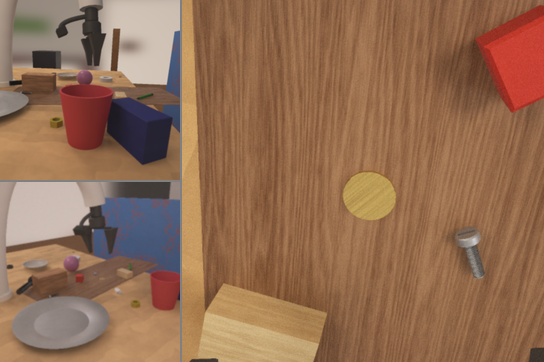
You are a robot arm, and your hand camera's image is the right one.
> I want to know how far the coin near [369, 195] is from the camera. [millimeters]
208 mm
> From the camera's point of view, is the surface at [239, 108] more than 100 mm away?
yes
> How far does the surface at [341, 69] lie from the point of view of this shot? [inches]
7.4 in
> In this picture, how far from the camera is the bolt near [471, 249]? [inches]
8.1 in
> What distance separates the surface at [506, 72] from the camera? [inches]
6.1 in
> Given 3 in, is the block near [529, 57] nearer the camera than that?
no
